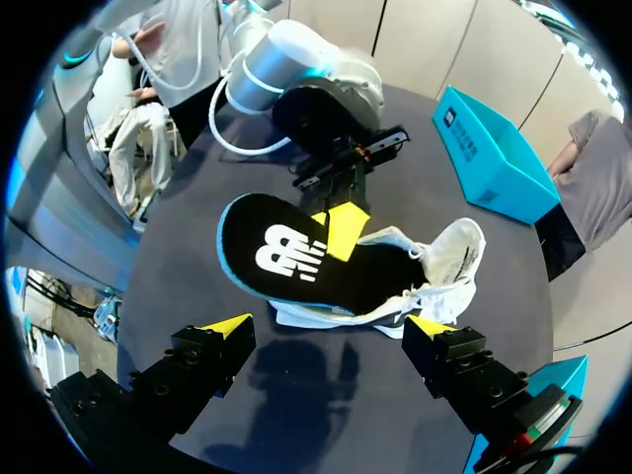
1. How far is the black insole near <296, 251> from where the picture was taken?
126 millimeters
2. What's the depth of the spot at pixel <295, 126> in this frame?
168 millimeters
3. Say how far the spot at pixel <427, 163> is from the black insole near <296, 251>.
424 millimeters
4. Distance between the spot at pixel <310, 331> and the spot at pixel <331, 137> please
224 millimeters
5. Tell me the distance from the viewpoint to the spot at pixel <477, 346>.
60 millimeters
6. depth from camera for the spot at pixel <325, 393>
214 millimeters
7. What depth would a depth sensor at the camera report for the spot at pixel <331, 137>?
177 millimeters
